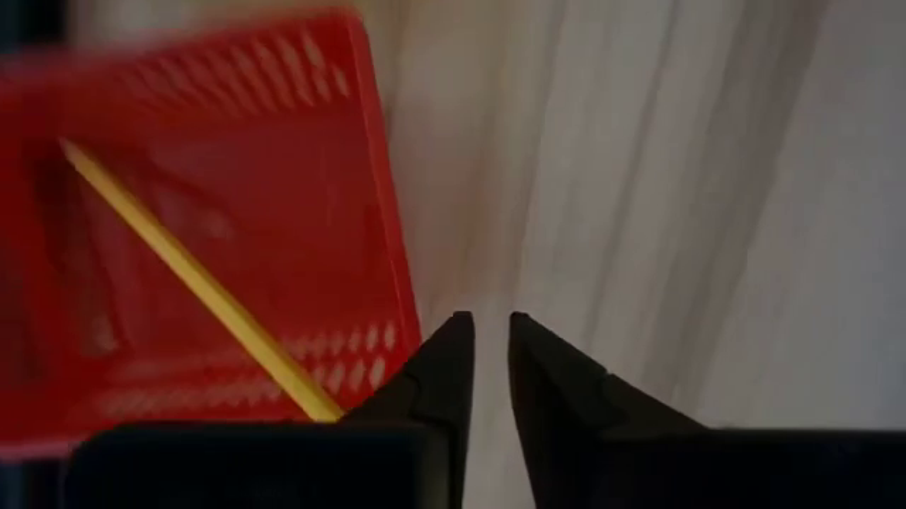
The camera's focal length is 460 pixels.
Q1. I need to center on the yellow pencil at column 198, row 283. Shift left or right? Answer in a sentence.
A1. To center on the yellow pencil at column 198, row 283, the arm must translate left.

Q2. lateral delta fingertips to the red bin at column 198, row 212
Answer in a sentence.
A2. Compared with the fingertips, the red bin at column 198, row 212 sits off to the side by 4.3 inches to the left.

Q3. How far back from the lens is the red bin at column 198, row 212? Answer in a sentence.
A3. From the lens, the red bin at column 198, row 212 is about 6.9 inches away.

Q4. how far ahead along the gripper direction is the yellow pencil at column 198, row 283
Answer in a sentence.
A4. Moving straight along its axis, the tool tip reaches the level of the yellow pencil at column 198, row 283 after 1.6 inches.

